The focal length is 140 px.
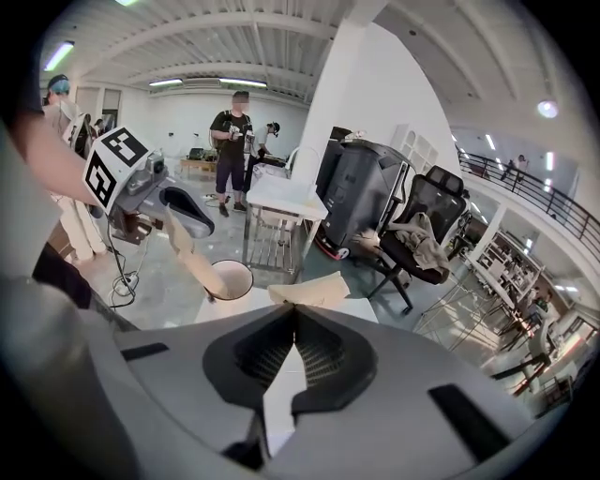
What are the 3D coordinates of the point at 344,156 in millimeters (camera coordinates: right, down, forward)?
(468, -790, 1253)

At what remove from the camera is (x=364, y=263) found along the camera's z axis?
129.0 centimetres

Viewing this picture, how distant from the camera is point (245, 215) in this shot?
215.1 cm

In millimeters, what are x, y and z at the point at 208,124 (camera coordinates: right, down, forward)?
(-2910, -3694, 3491)

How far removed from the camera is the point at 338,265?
4.158ft

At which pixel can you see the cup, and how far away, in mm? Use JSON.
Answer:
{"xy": [228, 278], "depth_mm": 227}

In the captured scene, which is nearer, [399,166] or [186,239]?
[186,239]

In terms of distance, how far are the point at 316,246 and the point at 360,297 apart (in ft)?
2.103

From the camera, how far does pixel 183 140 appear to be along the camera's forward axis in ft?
11.692

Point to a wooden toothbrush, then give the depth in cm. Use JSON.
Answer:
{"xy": [198, 259], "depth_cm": 13.6}

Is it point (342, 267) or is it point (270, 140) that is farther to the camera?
point (270, 140)

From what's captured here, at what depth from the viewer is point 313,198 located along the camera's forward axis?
39.78 inches

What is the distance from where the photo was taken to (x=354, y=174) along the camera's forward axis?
107.6 cm

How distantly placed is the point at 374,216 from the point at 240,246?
1.413 m

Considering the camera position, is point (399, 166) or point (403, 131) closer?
point (399, 166)

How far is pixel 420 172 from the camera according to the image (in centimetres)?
206.9

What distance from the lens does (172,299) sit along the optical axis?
821 millimetres

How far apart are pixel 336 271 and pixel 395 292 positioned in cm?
64.0

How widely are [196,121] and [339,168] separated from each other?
5.340 metres
